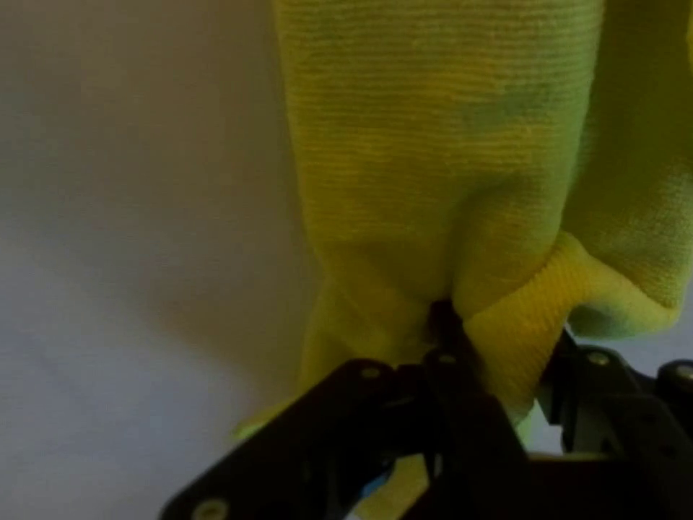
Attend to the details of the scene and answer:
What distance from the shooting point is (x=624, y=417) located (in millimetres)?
93

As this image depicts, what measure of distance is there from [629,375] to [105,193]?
15.9 cm

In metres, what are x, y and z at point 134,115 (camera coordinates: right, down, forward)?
(-0.059, -0.041, 0.155)

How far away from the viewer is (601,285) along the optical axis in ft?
0.422

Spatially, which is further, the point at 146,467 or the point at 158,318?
the point at 146,467

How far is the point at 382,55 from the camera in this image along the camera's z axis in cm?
11.4

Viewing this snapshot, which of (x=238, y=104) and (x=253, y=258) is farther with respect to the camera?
(x=253, y=258)

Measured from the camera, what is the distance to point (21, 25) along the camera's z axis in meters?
0.144

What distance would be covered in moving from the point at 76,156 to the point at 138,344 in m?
0.084

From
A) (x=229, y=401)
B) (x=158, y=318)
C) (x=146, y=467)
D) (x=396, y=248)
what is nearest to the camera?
(x=396, y=248)

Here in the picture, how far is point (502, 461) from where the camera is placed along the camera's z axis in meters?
0.083

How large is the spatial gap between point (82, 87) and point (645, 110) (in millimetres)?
146

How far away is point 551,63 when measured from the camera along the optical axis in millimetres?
107

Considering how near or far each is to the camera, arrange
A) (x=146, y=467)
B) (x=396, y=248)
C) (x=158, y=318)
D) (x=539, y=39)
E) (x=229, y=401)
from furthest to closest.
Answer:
(x=146, y=467), (x=229, y=401), (x=158, y=318), (x=396, y=248), (x=539, y=39)

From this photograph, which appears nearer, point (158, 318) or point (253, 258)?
point (253, 258)

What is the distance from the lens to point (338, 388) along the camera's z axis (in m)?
0.114

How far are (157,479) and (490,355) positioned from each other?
0.233 m

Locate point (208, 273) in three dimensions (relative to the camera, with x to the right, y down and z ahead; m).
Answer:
(-0.048, 0.005, 0.190)

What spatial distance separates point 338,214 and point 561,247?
0.194 ft

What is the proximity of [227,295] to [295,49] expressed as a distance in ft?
0.329

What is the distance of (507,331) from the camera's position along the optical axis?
131 millimetres

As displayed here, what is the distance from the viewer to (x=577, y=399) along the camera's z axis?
0.114 metres

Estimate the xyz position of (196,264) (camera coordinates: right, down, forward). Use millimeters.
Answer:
(-51, 2, 188)
